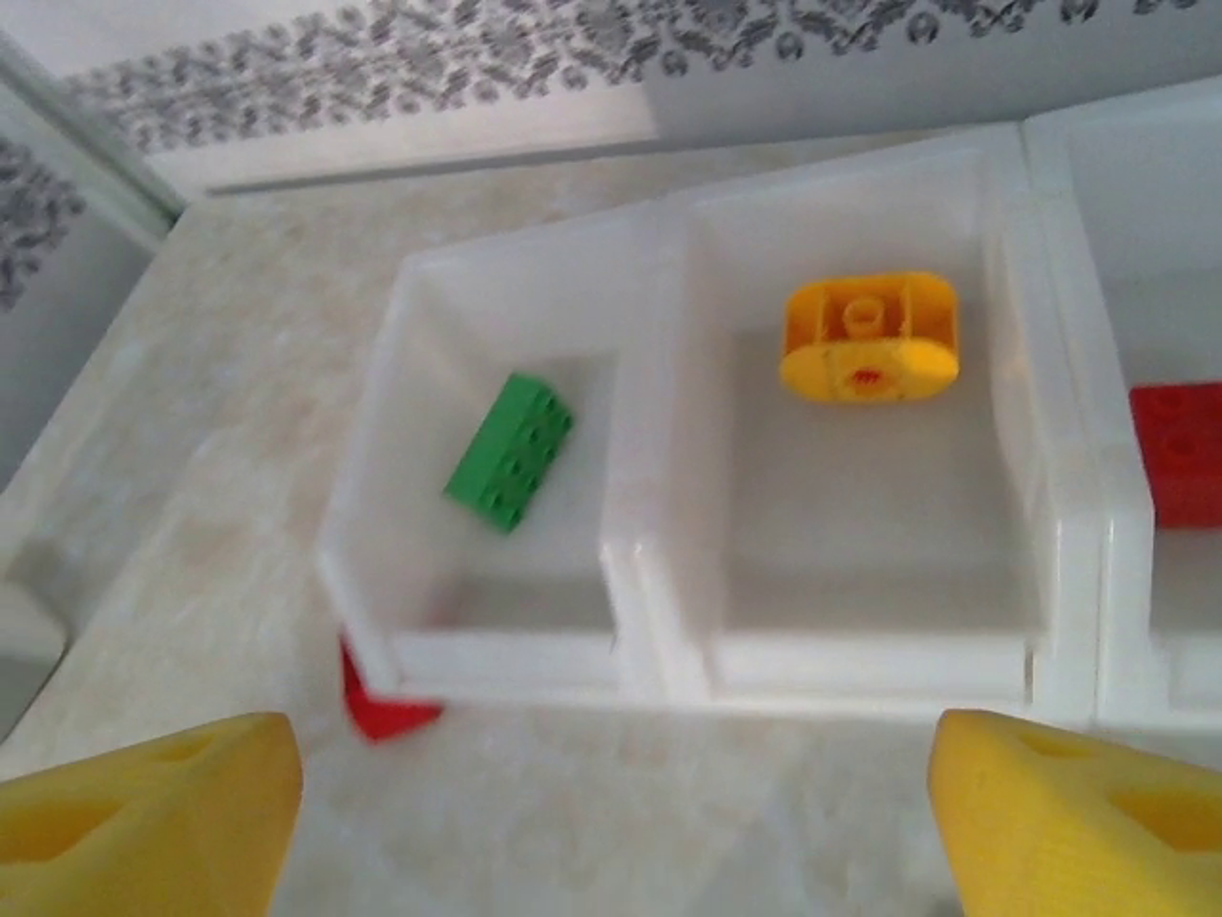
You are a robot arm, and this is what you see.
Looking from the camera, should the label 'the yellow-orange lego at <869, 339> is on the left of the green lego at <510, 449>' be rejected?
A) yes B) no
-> A) yes
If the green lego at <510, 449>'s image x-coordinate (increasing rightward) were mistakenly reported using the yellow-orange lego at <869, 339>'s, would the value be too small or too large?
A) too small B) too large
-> B) too large
